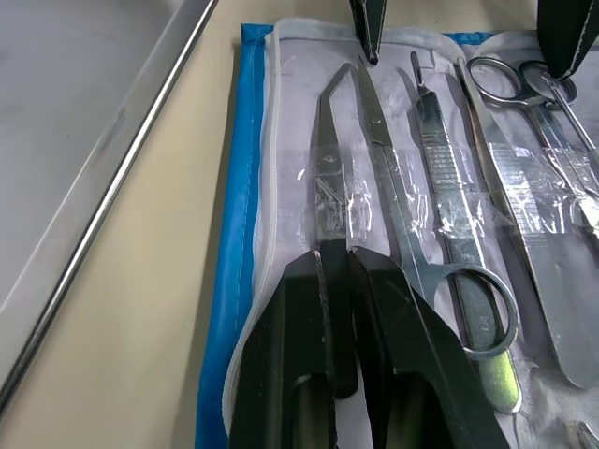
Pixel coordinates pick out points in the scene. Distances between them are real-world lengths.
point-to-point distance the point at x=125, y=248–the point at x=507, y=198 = 4.8 in
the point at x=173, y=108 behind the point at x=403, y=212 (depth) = 1.2 in
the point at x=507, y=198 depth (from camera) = 4.5 in
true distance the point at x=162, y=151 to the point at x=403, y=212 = 3.5 in
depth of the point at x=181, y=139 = 5.4 in
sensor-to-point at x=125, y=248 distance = 4.6 in
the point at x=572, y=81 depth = 5.7 in
